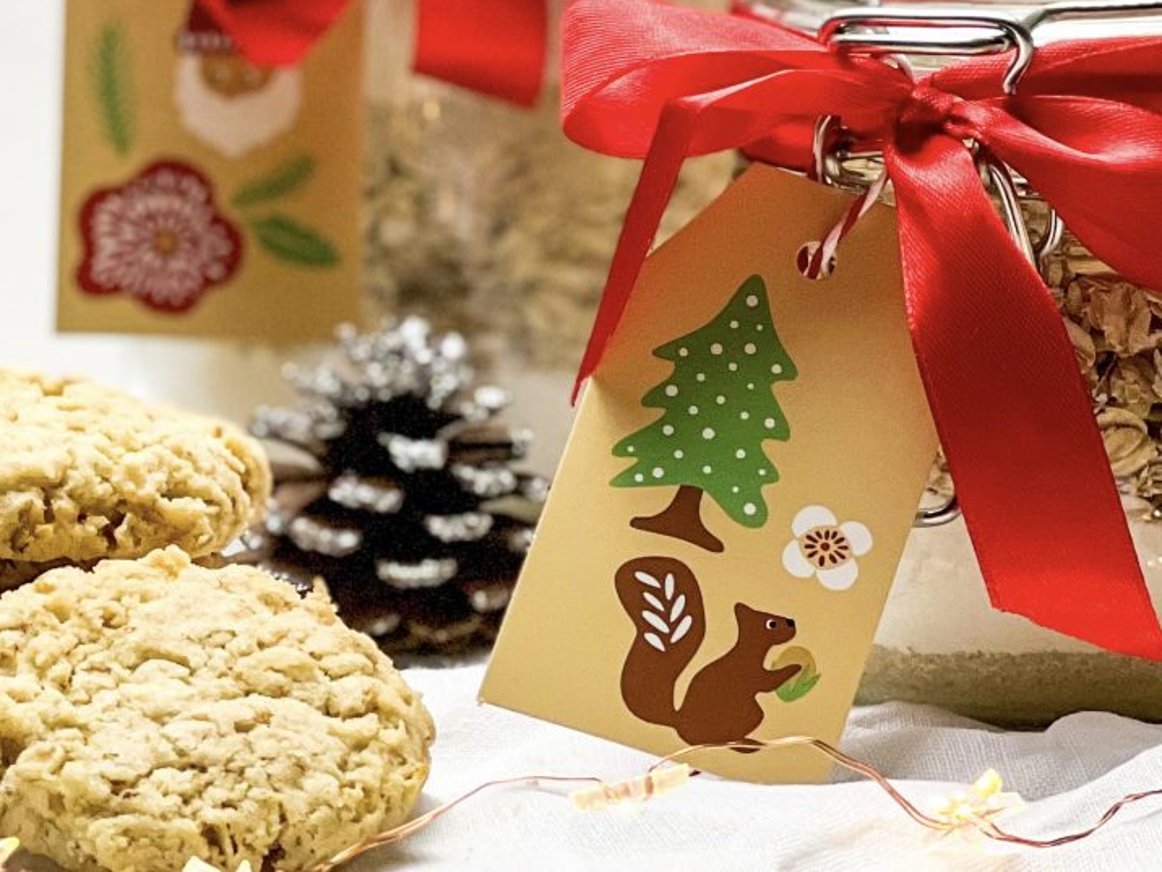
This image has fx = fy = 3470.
<question>If I'm looking through this camera, how far away is the metal wire clasp at <867, 163>?</question>
<answer>51.9 centimeters.</answer>
<question>How far is the pine cone at <401, 489> to the metal wire clasp at <867, 163>?</question>
<answer>11.1 centimeters.</answer>
<question>Please report the distance between the lens and pixel <831, 481>.</question>
<answer>50.7 centimeters.</answer>
<question>From where this photo was taken, how far away is the pine cone at <401, 489>?</question>
<answer>58.7 centimeters.</answer>
<question>Which of pixel <479, 239> or the kraft paper gift tag at <727, 496> is the shorter distance from the camera?</question>
<answer>The kraft paper gift tag at <727, 496>.</answer>
<question>Estimate, in the real 3D scene, the distance from pixel <180, 645> to the kraft paper gift tag at <727, 496>.</question>
<answer>8.3 centimeters.</answer>
<question>Which of these two is further from the camera: pixel <180, 645>, pixel <539, 20>?</question>
<answer>Pixel <539, 20>.</answer>
<question>Work out how far pixel <479, 239> is from pixel <831, 481>.</question>
<answer>14.2 centimeters.</answer>
